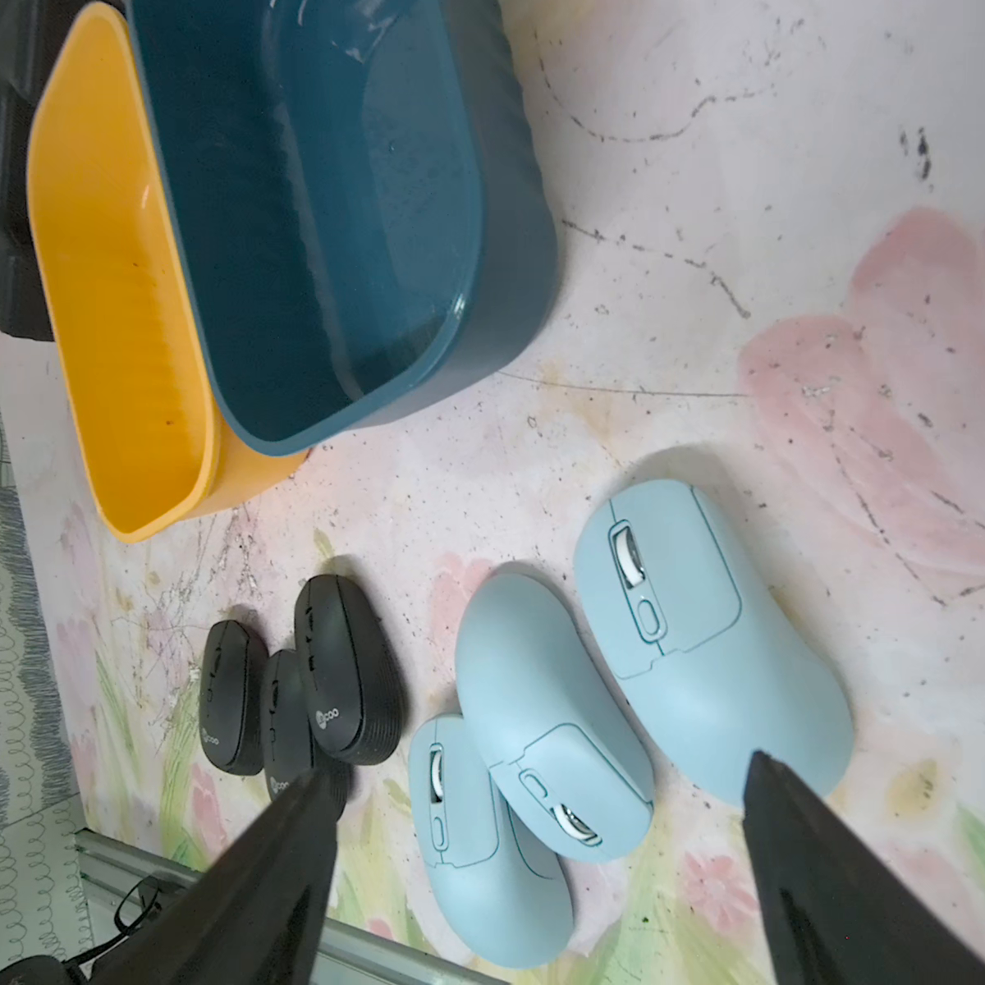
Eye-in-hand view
If this image were rotated 180 degrees, which side of the small black oval computer mouse @ (293, 753) would the gripper be on, left or right?
A) right B) left
B
Would the small black oval computer mouse @ (293, 753) need a longer hook than the blue mouse @ (726, 685) to pull it in to the camera?
A) yes B) no
A
After a horizontal mirror of the image, is the small black oval computer mouse @ (293, 753) found to the right or left of the blue mouse @ (726, 685)?
A) left B) right
B
To get the yellow plastic bin @ (167, 460) more centred, should the arm rotate the camera a bit left?
A) yes B) no
A
If this photo were printed on thin paper and viewed from the front, which side would the yellow plastic bin @ (167, 460) be on, right or left?
A) left B) right
A
